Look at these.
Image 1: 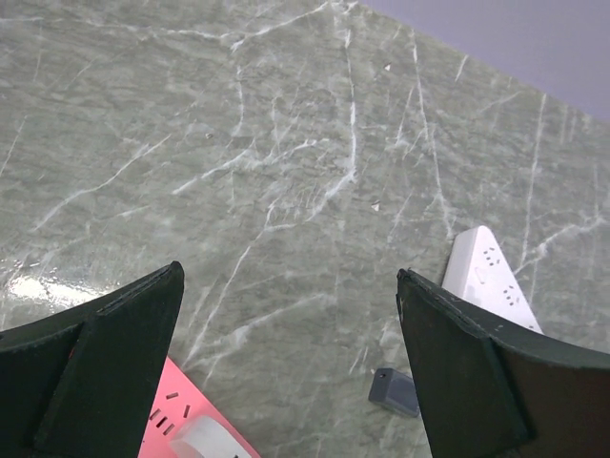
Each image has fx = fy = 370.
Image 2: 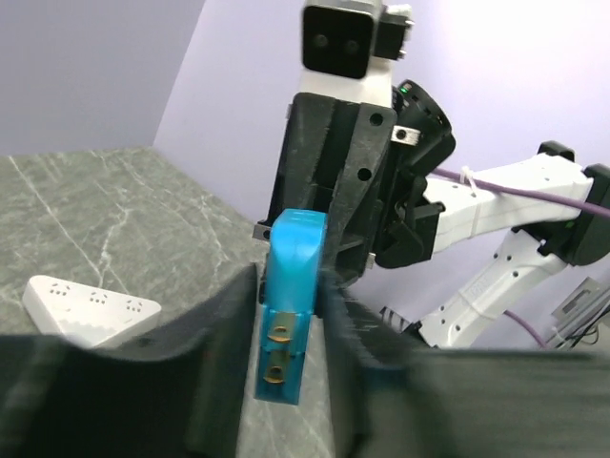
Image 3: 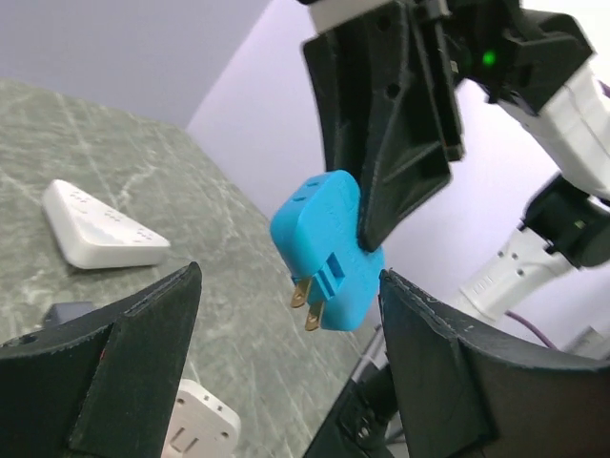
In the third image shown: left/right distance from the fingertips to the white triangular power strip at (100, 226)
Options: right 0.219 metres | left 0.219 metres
left 0.219 metres
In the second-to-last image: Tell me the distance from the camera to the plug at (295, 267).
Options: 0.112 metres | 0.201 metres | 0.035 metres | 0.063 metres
0.112 metres
